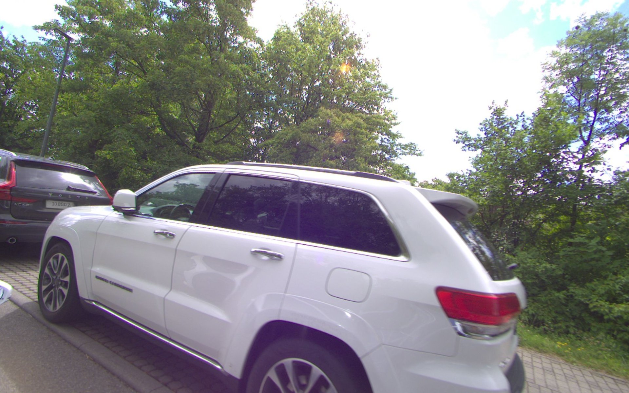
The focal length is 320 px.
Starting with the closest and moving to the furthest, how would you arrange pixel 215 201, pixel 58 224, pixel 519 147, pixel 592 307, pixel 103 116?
pixel 215 201, pixel 58 224, pixel 592 307, pixel 519 147, pixel 103 116

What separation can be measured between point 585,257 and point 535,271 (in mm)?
893

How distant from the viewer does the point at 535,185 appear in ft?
26.0

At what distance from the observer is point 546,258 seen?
652 centimetres

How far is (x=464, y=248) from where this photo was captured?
1605mm

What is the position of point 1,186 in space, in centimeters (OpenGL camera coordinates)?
(-450, 25, -462)

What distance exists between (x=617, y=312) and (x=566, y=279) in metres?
2.49

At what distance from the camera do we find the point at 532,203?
712 centimetres

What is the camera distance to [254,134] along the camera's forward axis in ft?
48.0

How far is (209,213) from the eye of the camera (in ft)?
7.84

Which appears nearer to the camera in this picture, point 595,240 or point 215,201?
point 215,201

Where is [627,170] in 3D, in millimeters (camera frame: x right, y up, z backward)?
(7518, 811, -7798)

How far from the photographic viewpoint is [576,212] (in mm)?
8166

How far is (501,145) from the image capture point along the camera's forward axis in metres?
7.11

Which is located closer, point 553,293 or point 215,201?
point 215,201

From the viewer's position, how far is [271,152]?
9672mm

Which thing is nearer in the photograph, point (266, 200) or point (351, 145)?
point (266, 200)

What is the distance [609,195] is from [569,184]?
0.87m

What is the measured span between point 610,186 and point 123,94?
43.9 feet

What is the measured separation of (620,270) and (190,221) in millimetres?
7213

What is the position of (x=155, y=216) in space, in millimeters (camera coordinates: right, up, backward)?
(-1315, -89, -2652)

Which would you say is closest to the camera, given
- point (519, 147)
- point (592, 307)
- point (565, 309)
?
point (592, 307)

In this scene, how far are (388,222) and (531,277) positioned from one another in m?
5.65
